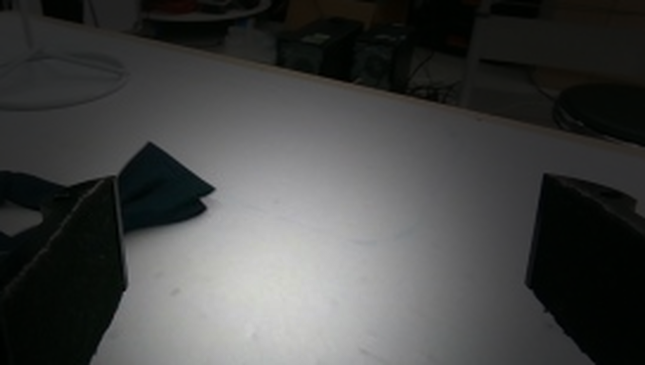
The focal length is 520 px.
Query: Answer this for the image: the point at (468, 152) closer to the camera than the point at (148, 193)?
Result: no
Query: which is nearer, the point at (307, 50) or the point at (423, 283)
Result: the point at (423, 283)
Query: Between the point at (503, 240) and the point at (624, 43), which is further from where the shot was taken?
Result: the point at (624, 43)
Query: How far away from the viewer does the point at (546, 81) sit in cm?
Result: around 249.5 centimeters
